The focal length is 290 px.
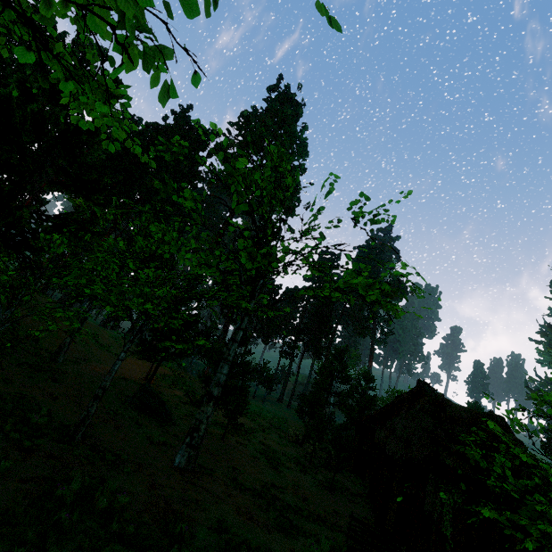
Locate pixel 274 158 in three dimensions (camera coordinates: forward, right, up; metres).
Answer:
(9.65, -0.06, 4.02)

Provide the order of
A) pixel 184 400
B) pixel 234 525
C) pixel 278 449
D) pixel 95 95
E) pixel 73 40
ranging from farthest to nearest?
pixel 73 40
pixel 184 400
pixel 278 449
pixel 234 525
pixel 95 95

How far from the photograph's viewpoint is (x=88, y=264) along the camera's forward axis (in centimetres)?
792

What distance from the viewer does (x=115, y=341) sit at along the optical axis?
108 feet

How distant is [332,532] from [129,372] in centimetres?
2295

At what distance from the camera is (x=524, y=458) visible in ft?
15.5

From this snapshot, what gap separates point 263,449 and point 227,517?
42.1 feet

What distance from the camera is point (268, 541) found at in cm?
759

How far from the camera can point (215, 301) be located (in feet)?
30.0

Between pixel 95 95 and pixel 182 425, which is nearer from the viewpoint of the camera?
pixel 95 95

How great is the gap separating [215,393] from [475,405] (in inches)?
2159

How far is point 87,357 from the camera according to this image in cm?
2573

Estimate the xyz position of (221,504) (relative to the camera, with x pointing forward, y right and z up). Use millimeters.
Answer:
(8698, -1641, -6864)

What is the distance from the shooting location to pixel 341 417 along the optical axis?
76033 mm

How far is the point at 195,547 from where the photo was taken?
245 inches

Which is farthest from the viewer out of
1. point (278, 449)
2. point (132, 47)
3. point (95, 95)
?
point (278, 449)

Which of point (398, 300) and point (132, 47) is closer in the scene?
point (132, 47)

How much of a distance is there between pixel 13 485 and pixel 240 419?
23191 mm

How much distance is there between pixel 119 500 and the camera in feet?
20.9

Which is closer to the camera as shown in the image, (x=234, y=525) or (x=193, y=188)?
(x=234, y=525)

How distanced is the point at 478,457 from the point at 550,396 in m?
1.82

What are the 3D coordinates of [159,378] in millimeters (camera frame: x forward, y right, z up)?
(30244, -12304, -10739)

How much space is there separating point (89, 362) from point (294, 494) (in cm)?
1967
